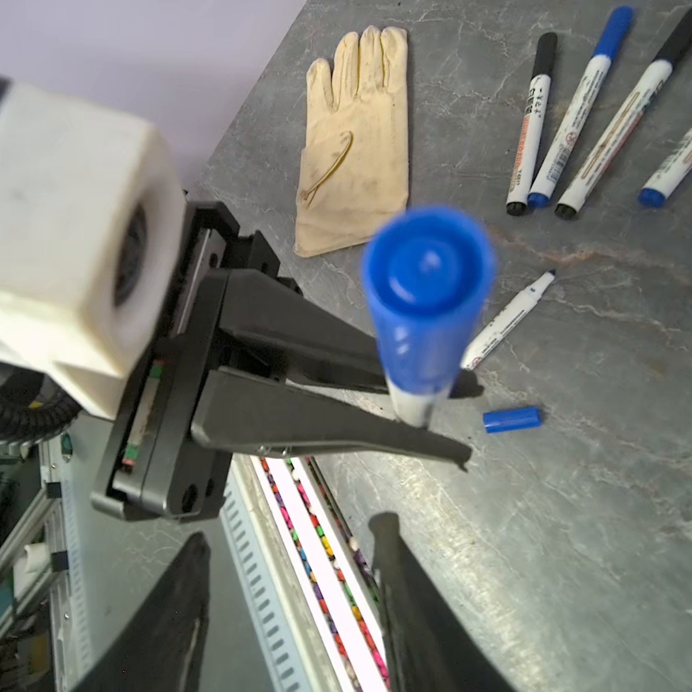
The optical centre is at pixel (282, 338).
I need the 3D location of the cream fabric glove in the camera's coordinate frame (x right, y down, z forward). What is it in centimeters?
(6.4, -16.3, 41.2)
